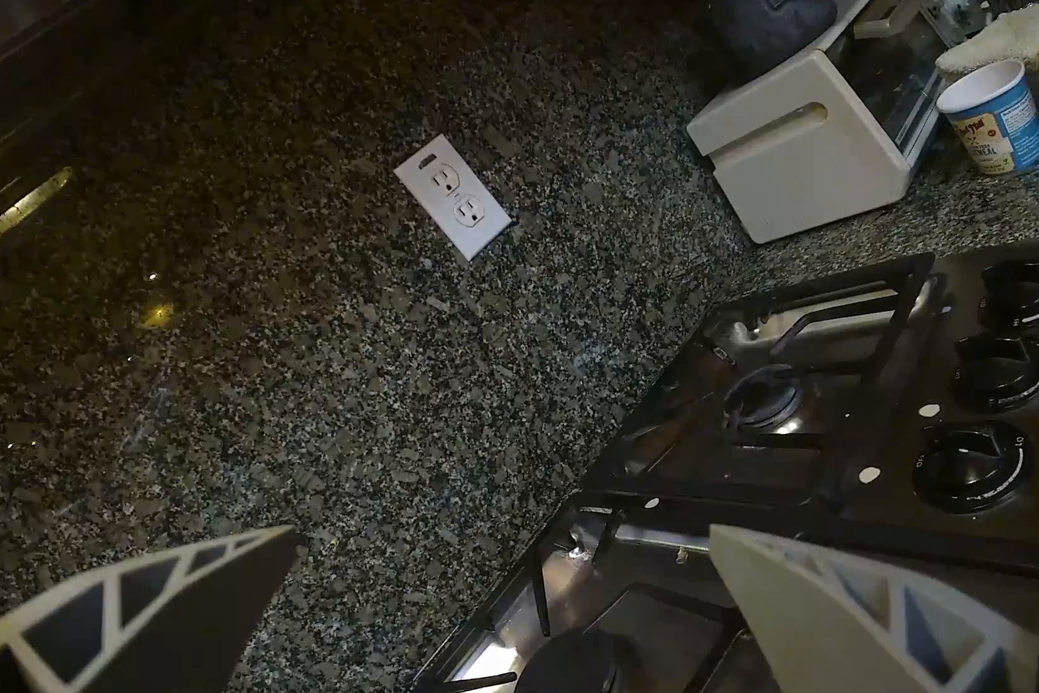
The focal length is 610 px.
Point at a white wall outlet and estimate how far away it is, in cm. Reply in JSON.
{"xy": [437, 175], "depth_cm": 59.4}
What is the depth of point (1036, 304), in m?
0.347
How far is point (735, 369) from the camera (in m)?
0.576
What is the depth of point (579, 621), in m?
0.427
